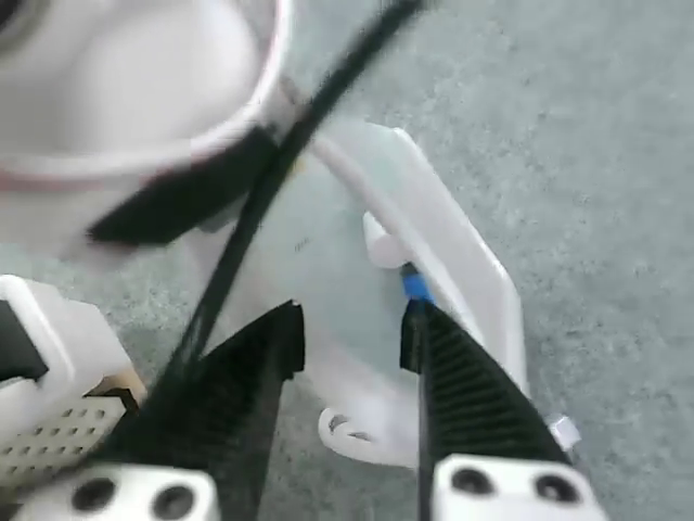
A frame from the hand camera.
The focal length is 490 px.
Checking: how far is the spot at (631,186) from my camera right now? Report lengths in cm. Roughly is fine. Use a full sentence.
From the lens, the spot at (631,186) is about 31 centimeters away.
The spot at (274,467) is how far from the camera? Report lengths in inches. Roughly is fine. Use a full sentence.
From the viewpoint of this photo, the spot at (274,467) is 11 inches away.
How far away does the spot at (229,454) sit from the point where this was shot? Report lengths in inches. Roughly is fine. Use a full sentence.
From the lens, the spot at (229,454) is about 3 inches away.
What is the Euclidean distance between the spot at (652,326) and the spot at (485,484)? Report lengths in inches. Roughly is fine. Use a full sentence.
distance from the spot at (652,326) to the spot at (485,484) is roughly 11 inches
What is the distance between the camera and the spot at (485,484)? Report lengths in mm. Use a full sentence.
The spot at (485,484) is at a depth of 77 millimeters.
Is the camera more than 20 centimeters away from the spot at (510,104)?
yes
